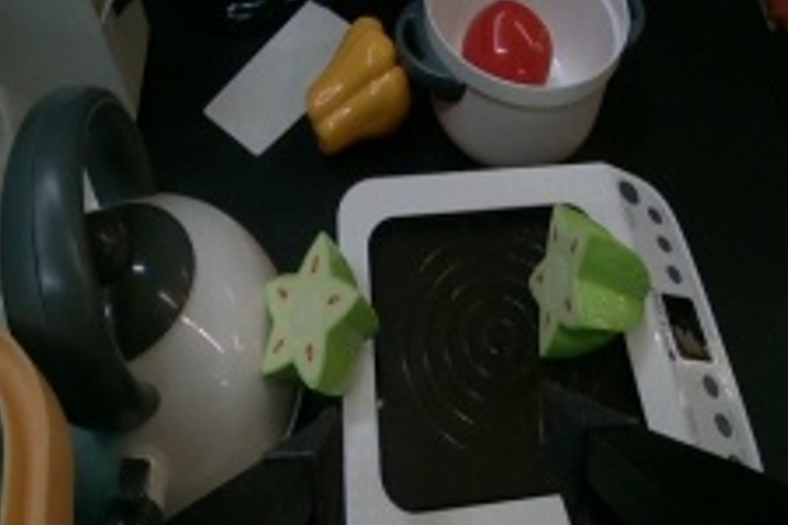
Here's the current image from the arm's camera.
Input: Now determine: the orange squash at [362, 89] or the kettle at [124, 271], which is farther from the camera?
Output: The orange squash
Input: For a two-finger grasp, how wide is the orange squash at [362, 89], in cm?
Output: About 5.6 cm
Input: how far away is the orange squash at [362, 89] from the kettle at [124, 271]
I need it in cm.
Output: About 16.1 cm
